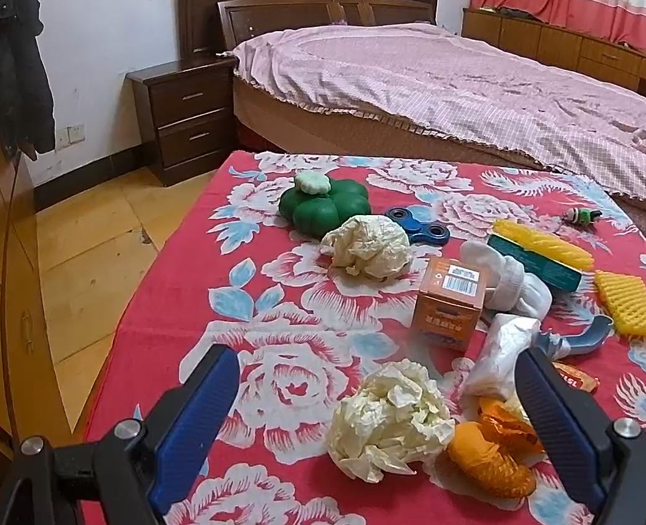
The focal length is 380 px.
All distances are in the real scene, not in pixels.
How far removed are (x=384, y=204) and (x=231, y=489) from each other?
32.8cm

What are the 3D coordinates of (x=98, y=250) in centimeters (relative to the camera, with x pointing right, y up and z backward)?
(-86.9, 3.6, -129.1)

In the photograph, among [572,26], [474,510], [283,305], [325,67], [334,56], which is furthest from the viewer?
[572,26]

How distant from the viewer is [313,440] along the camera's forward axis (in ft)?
0.705

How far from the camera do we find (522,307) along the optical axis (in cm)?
25.8

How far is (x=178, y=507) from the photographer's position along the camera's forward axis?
17.8 cm

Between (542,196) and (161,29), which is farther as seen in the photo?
(161,29)

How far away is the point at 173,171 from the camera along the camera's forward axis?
1.618 metres

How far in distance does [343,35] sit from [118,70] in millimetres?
1152

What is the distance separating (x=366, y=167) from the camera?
19.63 inches

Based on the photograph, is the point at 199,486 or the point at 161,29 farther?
the point at 161,29

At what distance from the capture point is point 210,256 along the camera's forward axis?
0.357m

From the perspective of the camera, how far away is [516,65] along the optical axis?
5.519ft

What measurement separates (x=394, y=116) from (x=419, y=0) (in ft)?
7.052

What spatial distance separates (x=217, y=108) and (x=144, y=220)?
0.594 meters

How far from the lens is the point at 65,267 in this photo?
3.999 feet

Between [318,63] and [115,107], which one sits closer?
[318,63]

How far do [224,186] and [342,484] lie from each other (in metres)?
0.374

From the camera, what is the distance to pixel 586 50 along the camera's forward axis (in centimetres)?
212.4

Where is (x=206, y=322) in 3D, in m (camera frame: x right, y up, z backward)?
(-0.093, -0.047, -0.292)

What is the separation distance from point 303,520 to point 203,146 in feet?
5.606

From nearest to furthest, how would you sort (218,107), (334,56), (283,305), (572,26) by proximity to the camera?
(283,305) < (334,56) < (218,107) < (572,26)

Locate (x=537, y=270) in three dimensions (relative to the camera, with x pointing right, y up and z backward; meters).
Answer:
(0.177, -0.009, -0.283)
